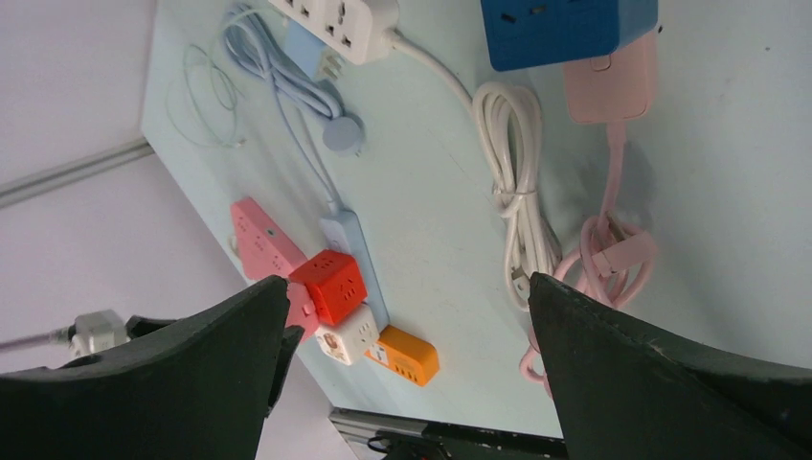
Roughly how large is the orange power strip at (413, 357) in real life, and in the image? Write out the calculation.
Physical size ≈ 8.5 cm
Opposite edges: (379, 339), (437, 371)
Size in pixels = sqrt((437 - 379)^2 + (371 - 339)^2) = 66 px
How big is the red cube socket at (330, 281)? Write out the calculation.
Physical size ≈ 7.7 cm
Opposite edges: (314, 258), (352, 311)
Size in pixels = sqrt((352 - 314)^2 + (311 - 258)^2) = 65 px
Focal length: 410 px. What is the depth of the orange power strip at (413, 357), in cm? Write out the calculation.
Depth = focal length * physical size / size in pixels = 410 * 8.5 / 66 = 52.8 cm
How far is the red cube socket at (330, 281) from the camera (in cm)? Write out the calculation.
Depth = focal length * physical size / size in pixels = 410 * 7.7 / 65 = 48.6 cm
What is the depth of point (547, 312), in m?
0.13
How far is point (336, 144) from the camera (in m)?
0.39
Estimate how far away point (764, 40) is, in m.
0.20
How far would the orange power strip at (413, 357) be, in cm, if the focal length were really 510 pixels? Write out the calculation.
Depth = focal length * physical size / size in pixels = 510 * 8.5 / 66 = 65.7 cm
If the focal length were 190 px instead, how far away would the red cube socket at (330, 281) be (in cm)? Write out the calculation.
Depth = focal length * physical size / size in pixels = 190 * 7.7 / 65 = 22.5 cm
